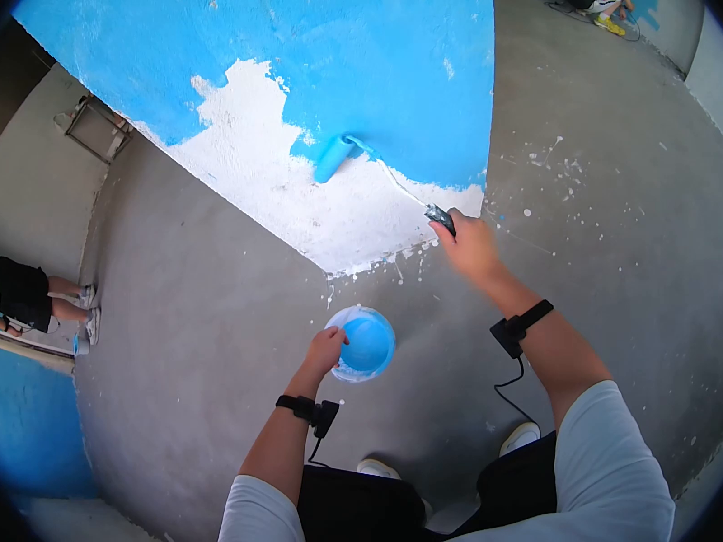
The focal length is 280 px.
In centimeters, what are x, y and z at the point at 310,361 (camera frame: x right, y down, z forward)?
(-8.7, 15.7, 46.0)

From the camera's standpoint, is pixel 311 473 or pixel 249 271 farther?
pixel 249 271

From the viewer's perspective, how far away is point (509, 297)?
37.9cm

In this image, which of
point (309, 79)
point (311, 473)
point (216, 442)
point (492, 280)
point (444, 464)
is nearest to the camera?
point (309, 79)

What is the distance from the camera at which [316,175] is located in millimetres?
423

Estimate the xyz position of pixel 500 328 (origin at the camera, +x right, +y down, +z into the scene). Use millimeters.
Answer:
(226, 96, 409)

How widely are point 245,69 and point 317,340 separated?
0.46 meters

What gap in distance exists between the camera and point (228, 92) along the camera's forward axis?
0.25 metres

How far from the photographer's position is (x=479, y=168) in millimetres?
516

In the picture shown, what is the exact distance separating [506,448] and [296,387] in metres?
0.57

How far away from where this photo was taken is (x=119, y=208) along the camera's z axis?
151.4cm

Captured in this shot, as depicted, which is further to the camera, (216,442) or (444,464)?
(216,442)

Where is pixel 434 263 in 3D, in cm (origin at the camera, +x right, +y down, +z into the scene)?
(20.4, -2.0, 76.2)

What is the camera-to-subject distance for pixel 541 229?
695 mm

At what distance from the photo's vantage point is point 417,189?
0.54 m

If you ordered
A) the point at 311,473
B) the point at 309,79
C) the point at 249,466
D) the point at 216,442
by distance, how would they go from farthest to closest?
1. the point at 216,442
2. the point at 311,473
3. the point at 249,466
4. the point at 309,79

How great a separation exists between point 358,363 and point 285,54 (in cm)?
66.4

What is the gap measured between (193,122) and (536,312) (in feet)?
1.77

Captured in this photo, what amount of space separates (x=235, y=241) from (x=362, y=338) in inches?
25.18

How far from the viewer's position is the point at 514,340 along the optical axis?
37.6 cm

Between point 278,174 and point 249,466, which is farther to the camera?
point 278,174

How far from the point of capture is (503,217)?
2.438 ft

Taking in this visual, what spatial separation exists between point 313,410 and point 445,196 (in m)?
0.51
